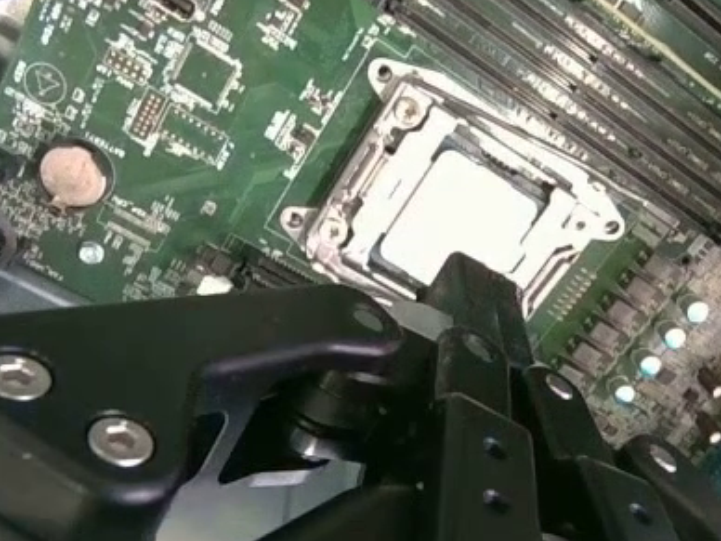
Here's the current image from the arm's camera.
the depth at the spot at (34, 408)? I need it in mm. A rough figure will do. Depth: 70 mm.
From the camera's point of view, is the spot at (647, 54) more than 500 mm away? (Y/N) N
Estimate the distance from the camera to the spot at (352, 263). I need it in mm. A rough figure will do. It's 260 mm away.
Give the depth of the spot at (39, 246) relative to the camera. I need it in mm. A rough figure will do. Maybe 263 mm.
what is distance of the spot at (629, 538) to the camera
I need it in mm. A rough figure will do. Close to 81 mm.
does the camera sit more than 290 mm from the spot at (552, 383)
(Y/N) N
How far does the spot at (294, 393) lie from the point of view of this shot? I need it in mm. A rough figure will do. That's 106 mm.
